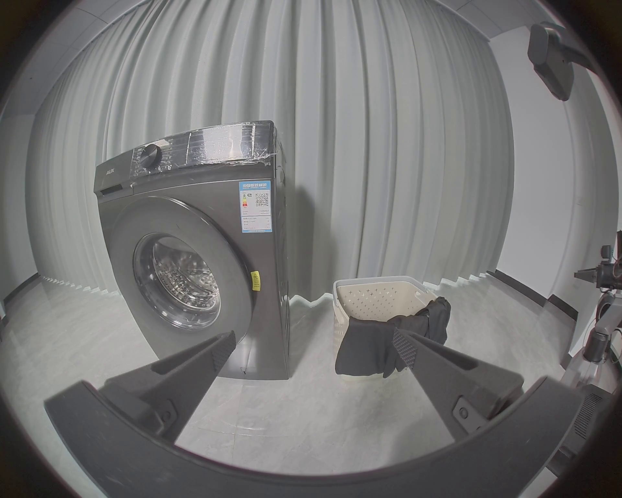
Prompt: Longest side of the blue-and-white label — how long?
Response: 4.3 inches.

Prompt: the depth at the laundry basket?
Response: I'd say 27.9 inches.

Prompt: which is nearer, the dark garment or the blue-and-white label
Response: The nearer one is the blue-and-white label.

